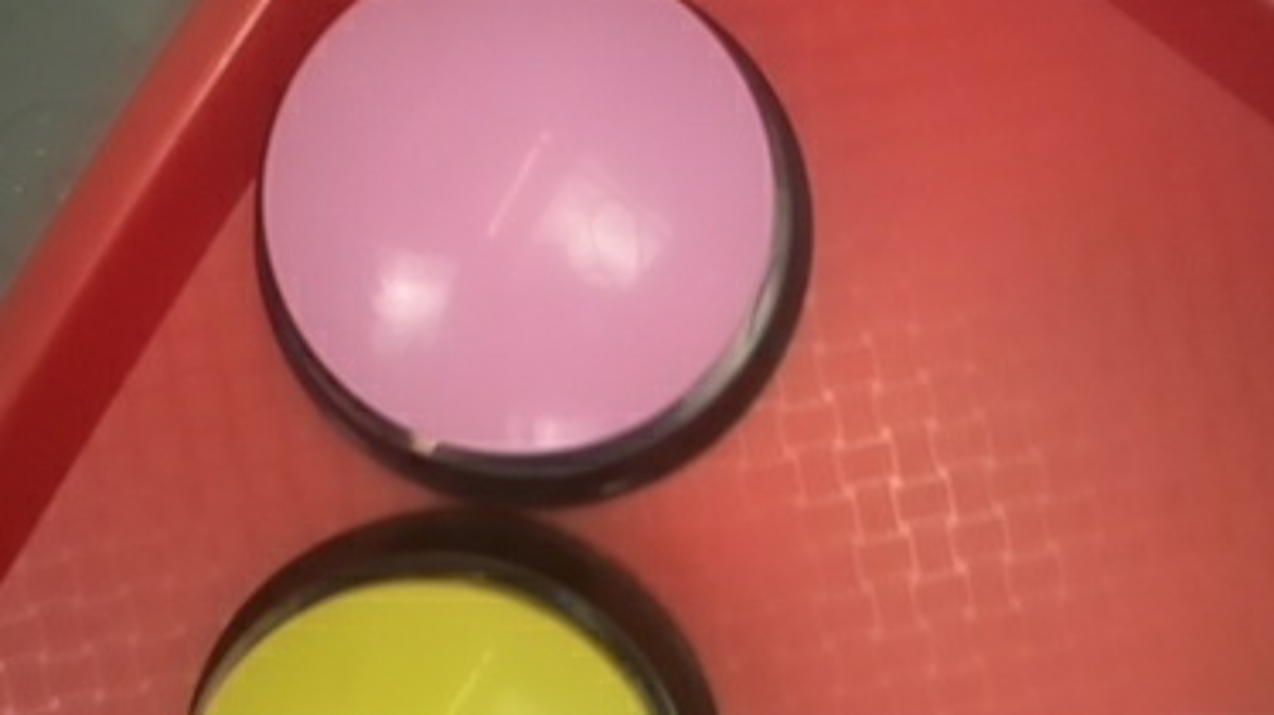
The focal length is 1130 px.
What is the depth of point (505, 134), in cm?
15.3
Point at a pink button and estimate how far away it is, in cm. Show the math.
Location: (539, 229)
Opposite edges: (268, 171), (802, 262)
Span in the image = √((802 - 268)² + (262 - 171)²) = 542 px
Actual span ≈ 7.6 cm
Depth = focal length × actual span / span in the image = 1130 × 7.6 / 542 = 15.8 cm
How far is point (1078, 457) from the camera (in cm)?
19.3
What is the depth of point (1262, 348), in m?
0.194
